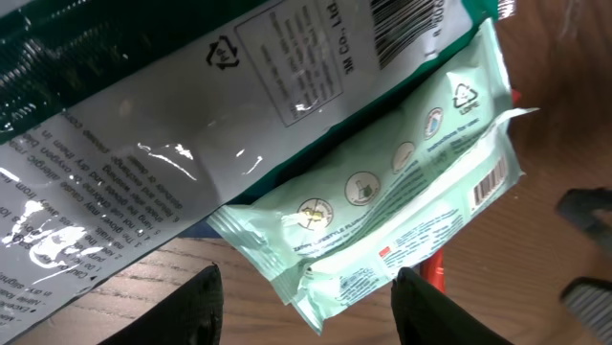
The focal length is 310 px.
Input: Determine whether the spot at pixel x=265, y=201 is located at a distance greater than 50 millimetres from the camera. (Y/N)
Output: Y.
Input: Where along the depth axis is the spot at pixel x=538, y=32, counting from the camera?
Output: Approximately 158 millimetres.
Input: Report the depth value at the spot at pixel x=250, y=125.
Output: Approximately 91 millimetres.
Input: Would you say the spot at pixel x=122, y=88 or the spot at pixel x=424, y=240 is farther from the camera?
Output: The spot at pixel x=424, y=240.
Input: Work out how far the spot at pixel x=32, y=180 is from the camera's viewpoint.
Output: Approximately 76 millimetres.
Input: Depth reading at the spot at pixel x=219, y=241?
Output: Approximately 131 millimetres.
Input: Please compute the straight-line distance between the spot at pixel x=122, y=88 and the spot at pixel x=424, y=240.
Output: Approximately 118 millimetres.
